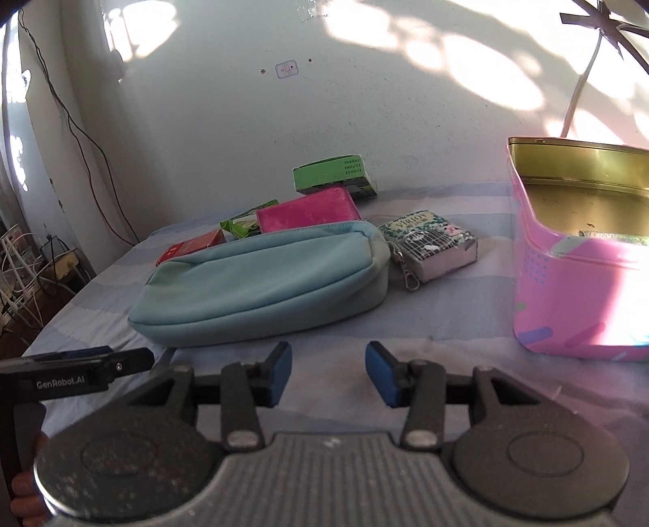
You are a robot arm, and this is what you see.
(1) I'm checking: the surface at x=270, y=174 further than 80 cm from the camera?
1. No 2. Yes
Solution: 1.
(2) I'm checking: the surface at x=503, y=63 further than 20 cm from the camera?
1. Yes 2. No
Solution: 1.
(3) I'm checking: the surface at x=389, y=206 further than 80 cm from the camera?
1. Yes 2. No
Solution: 2.
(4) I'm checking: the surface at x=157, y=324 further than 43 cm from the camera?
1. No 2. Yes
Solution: 1.
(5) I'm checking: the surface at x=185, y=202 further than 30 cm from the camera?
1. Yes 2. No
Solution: 1.
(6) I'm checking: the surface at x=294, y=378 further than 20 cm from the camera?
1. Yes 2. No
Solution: 2.
